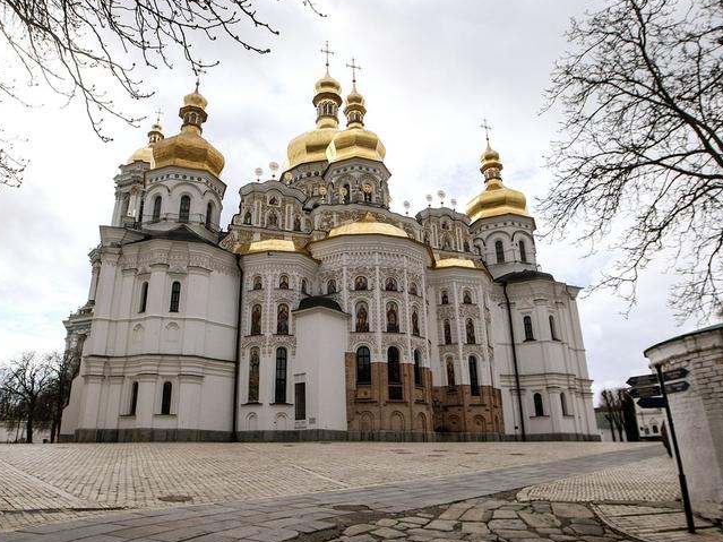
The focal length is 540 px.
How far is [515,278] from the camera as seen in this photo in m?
41.4

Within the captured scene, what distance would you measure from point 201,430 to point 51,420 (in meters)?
33.6

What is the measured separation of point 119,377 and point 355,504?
2407 centimetres

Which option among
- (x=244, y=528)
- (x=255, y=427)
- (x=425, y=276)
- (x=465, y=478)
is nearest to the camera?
(x=244, y=528)

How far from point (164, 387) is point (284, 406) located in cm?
650

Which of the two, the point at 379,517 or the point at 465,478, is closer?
the point at 379,517

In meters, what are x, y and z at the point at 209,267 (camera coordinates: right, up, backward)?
(-8.81, 0.20, -30.80)

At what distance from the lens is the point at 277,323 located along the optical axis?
30.9m

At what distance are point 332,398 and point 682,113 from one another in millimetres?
22001

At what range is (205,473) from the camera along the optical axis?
42.0 feet

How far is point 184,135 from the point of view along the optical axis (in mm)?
38441

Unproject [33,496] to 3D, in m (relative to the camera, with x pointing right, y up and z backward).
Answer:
(-5.40, -3.71, -8.58)

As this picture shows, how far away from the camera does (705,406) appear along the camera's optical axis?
6898mm

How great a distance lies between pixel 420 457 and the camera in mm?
17616

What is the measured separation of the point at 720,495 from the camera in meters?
6.60

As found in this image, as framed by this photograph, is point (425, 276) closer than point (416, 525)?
No

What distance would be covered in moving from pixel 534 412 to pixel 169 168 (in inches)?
1197

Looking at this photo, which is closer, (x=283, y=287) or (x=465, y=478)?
(x=465, y=478)

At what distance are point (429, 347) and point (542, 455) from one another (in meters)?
13.6

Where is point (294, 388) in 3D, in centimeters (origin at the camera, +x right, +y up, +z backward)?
(-368, -646, -2940)

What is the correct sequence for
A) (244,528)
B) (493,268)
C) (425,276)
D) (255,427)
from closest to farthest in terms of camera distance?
1. (244,528)
2. (255,427)
3. (425,276)
4. (493,268)

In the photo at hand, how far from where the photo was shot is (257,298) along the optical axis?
31208mm

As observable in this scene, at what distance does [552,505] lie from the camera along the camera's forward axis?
26.6 feet
